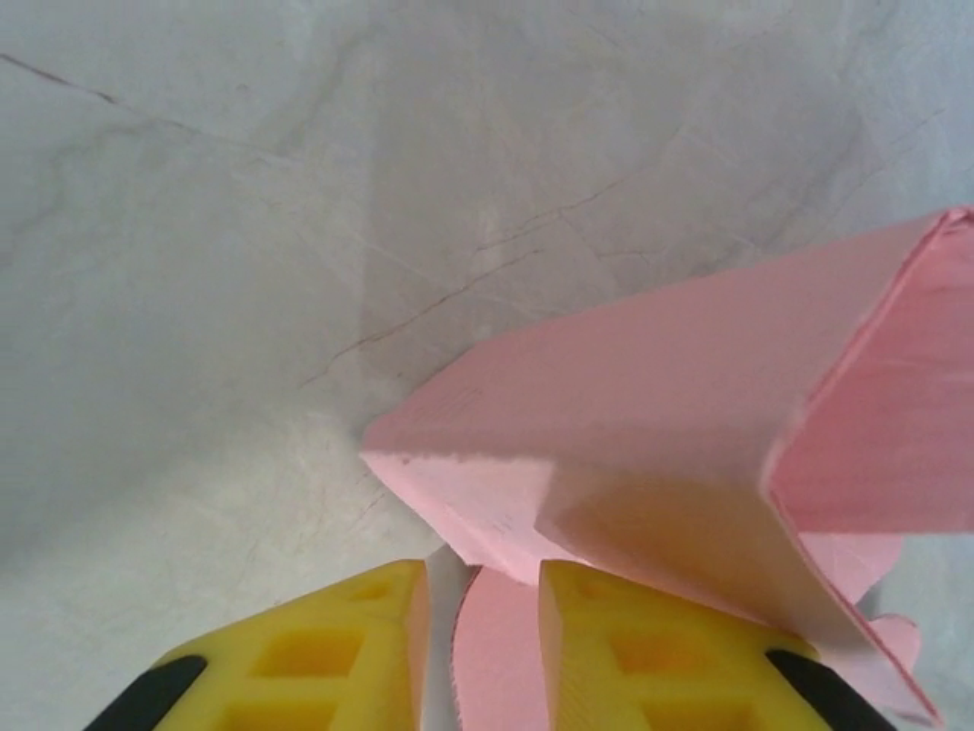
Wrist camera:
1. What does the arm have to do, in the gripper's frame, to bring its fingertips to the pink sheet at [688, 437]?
21 millimetres right, then 39 millimetres up, then 16 millimetres back
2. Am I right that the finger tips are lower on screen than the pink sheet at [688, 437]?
yes
